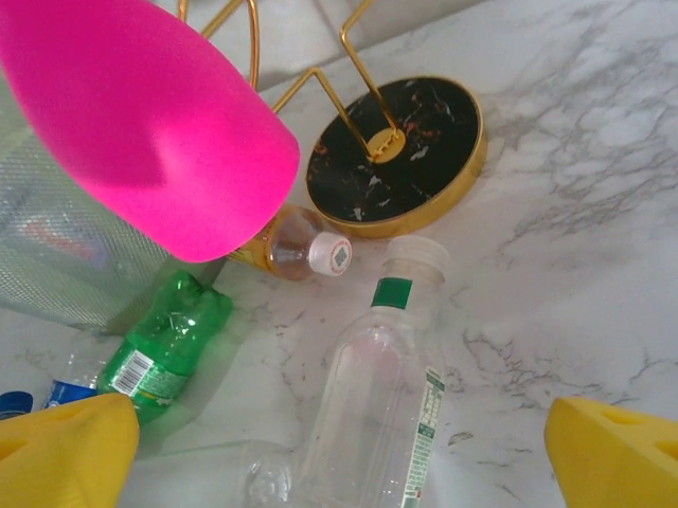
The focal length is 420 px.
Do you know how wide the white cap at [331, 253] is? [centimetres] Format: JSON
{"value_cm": 3.2}
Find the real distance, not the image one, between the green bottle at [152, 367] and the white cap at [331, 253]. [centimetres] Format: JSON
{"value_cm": 16.2}
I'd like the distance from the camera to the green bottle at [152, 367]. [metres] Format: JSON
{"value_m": 0.312}
